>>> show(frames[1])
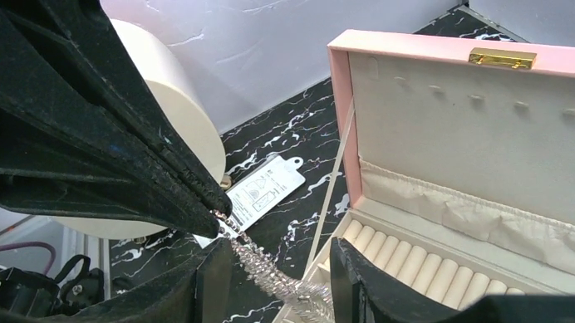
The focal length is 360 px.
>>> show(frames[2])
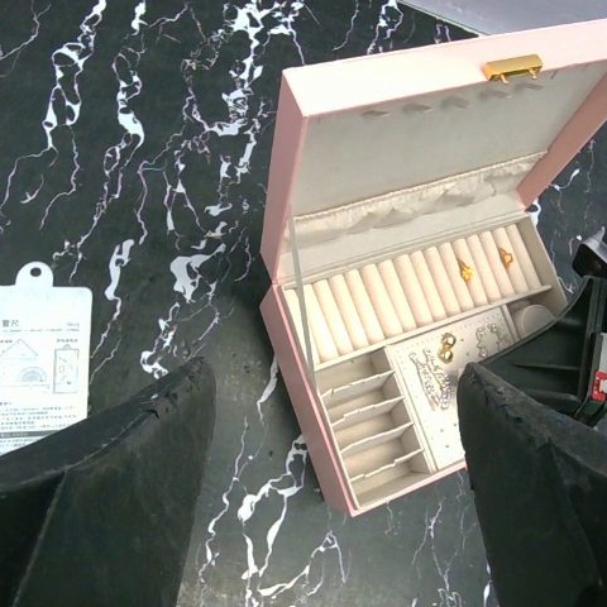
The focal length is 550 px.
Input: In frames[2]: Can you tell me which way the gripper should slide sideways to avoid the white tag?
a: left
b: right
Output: b
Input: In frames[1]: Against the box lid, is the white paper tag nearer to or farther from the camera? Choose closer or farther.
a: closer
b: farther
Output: b
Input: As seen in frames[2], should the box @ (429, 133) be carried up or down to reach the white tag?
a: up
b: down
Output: b
